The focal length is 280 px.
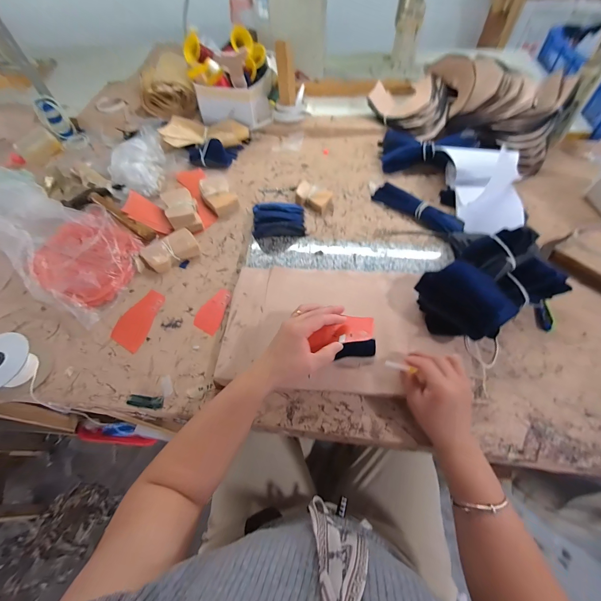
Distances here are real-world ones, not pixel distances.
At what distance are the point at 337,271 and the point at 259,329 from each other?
7.04 inches

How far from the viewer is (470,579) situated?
0.321m

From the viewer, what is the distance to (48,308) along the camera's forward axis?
1.685 feet

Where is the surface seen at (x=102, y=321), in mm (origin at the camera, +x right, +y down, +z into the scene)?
(-351, 37, 496)

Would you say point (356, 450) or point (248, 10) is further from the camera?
point (248, 10)

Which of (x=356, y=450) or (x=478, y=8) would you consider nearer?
(x=356, y=450)

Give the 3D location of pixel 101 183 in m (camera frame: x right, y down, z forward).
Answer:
(-0.506, -0.297, 0.711)

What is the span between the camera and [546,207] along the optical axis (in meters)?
0.603

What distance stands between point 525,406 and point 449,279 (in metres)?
0.211

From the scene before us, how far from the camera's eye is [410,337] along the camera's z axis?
443 millimetres

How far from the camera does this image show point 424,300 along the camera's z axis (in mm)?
447

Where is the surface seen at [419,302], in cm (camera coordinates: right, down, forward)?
(19.3, 0.4, 45.3)

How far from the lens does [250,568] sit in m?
0.245

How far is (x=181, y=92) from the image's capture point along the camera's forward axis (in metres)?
0.770

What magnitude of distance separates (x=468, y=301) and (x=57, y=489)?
1423 mm

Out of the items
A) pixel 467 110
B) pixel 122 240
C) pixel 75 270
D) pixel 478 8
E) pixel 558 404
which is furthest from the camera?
pixel 478 8

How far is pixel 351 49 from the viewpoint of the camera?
3.654 ft

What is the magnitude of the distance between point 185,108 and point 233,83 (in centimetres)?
18.3

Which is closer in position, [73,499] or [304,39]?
[304,39]

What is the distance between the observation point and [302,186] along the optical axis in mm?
637

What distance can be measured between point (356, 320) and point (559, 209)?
0.551m

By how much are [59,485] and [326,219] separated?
130.3 centimetres

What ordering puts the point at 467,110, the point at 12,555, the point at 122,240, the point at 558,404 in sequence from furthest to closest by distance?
the point at 12,555
the point at 467,110
the point at 122,240
the point at 558,404
